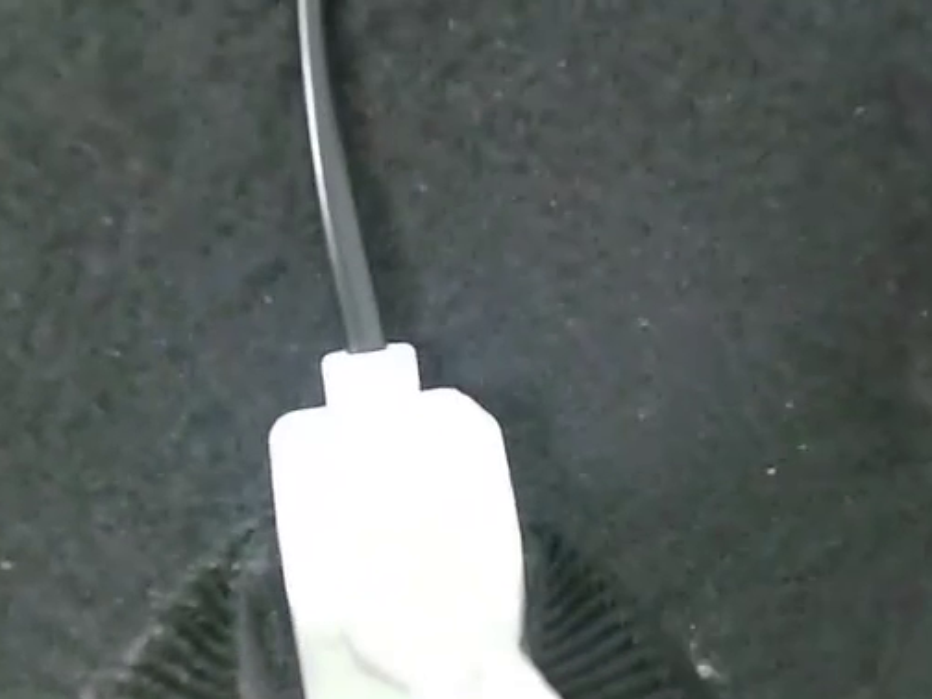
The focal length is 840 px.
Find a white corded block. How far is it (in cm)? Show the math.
Location: (398, 516)
Endpoints: (288, 590), (520, 536)
Span in the image = sqrt((520 - 288)^2 + (590 - 536)^2) = 238 px
Actual span ≈ 2.9 cm
Distance = focal length * actual span / span in the image = 840 * 2.9 / 238 = 10.2 cm
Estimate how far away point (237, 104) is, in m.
0.10
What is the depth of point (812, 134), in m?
0.11
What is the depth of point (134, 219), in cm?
10.4
